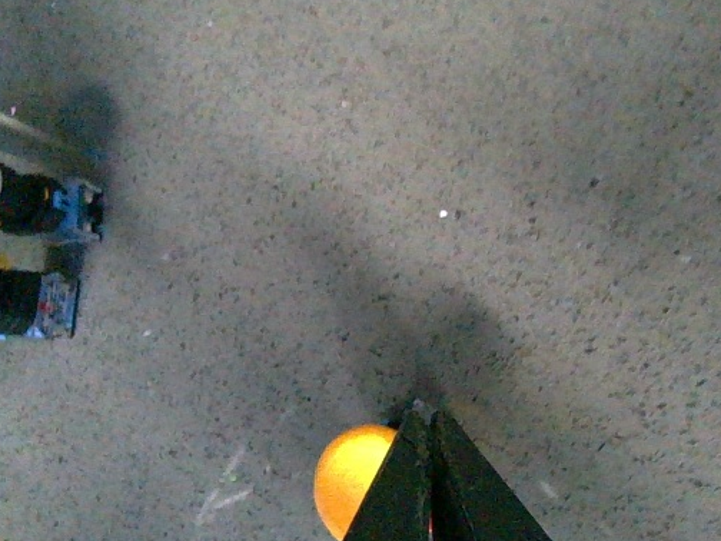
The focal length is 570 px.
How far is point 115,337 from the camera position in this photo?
1.005 feet

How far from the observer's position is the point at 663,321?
211mm

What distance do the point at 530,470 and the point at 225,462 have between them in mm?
142

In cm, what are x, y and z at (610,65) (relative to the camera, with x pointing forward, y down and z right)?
(23.5, -8.5, 10.4)

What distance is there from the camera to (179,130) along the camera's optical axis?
0.312 meters

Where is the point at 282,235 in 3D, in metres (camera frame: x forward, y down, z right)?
(0.279, -0.017, -0.037)

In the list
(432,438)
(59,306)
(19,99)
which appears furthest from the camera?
(19,99)

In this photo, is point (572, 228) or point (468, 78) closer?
point (572, 228)

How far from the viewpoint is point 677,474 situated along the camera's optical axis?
201mm

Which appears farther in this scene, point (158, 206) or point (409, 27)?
point (158, 206)

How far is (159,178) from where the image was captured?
1.026 feet

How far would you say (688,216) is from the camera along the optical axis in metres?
0.215

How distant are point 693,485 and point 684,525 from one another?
0.049 feet

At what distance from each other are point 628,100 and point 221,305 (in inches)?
8.09

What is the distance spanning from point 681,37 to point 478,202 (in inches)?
4.07

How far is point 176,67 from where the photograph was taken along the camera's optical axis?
0.318m

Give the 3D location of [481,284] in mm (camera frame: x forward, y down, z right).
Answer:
(238, 6, 51)

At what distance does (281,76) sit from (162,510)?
0.734ft

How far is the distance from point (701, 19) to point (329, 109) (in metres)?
0.162

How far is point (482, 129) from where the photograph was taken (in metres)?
0.248

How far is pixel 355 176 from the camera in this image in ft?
0.883

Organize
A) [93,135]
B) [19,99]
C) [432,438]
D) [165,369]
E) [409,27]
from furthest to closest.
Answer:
1. [19,99]
2. [93,135]
3. [165,369]
4. [409,27]
5. [432,438]

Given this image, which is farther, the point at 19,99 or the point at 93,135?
the point at 19,99
